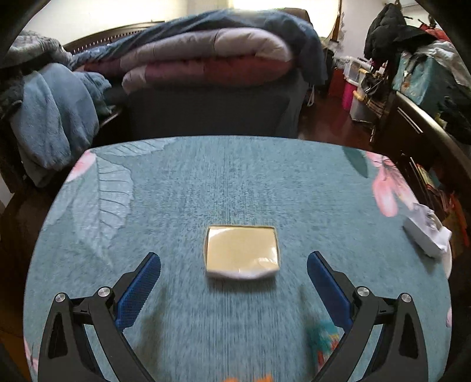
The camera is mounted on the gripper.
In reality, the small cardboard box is 5.2 centimetres wide.
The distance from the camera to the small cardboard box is 11.9 centimetres.
